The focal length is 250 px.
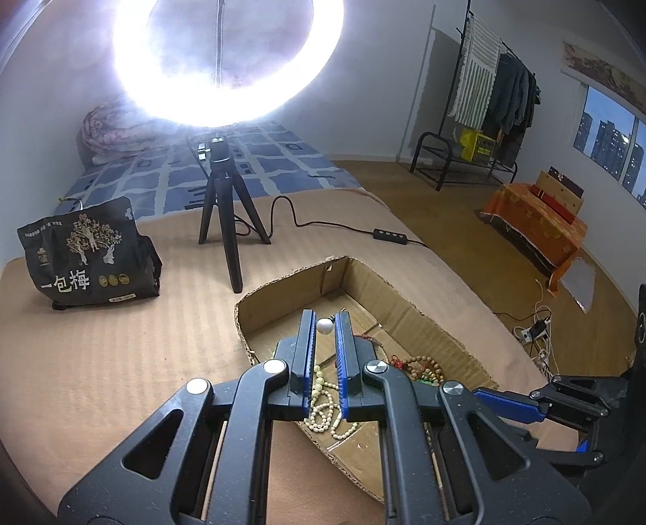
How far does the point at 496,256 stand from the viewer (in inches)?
44.89

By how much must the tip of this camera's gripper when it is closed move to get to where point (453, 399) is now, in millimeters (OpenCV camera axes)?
(40, 9, -72)

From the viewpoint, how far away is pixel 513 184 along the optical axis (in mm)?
1335

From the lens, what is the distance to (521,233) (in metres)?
1.22

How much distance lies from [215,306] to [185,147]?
83.0 cm

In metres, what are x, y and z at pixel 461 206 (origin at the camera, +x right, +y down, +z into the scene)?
(0.986, -0.340, 1.563)

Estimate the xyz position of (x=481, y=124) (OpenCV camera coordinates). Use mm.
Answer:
(1373, -1127, 1627)

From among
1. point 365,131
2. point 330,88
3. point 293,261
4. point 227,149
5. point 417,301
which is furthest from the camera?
point 365,131

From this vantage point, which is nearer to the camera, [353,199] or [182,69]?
[182,69]

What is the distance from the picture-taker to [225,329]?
0.28m

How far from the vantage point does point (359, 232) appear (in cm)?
49.3

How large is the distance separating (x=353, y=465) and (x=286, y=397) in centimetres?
19.4

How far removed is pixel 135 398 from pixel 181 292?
0.17 m

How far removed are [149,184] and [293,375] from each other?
0.73m

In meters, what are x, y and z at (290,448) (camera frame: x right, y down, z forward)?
(-0.032, 0.189, 0.187)

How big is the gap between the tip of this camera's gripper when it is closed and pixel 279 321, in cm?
18.2

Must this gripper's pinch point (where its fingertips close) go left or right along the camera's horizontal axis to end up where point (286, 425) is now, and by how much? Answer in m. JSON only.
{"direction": "left", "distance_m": 0.037}

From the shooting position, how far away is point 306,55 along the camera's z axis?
0.672 ft

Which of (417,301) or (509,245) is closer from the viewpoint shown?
(417,301)

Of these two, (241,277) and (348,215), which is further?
(348,215)

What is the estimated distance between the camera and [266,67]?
20.7cm

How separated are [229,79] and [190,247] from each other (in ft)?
0.93

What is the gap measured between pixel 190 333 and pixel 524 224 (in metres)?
1.72

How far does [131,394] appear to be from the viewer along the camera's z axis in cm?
18.3

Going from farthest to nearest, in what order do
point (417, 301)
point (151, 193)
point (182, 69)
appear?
point (151, 193)
point (417, 301)
point (182, 69)

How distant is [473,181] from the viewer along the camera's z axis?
213.9 centimetres

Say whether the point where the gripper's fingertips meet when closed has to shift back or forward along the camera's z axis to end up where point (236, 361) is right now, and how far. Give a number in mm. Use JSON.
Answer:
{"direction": "forward", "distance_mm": 122}
